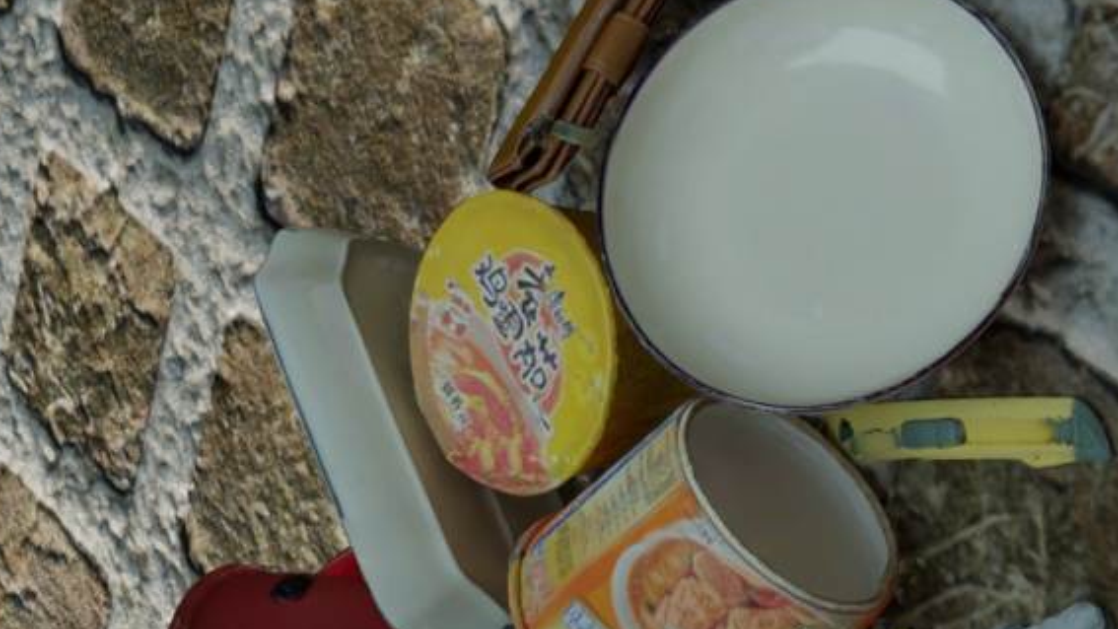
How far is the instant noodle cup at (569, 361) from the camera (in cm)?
85.2
